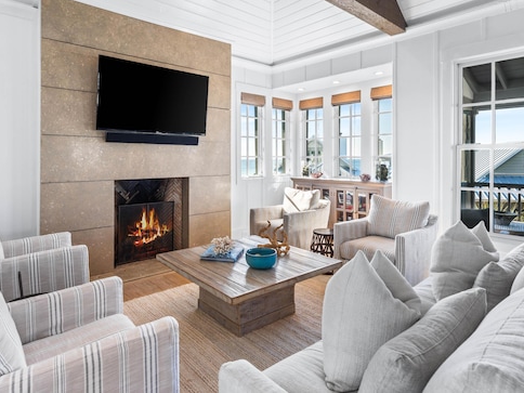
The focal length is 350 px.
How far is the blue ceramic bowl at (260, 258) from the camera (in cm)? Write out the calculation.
Edges: (245, 258), (277, 258)
Actual span ~ 23.7 cm
Span in the image = 277 - 245 = 32 px
Depth = focal length * actual span / span in the image = 350 * 23.7 / 32 = 259.2 cm
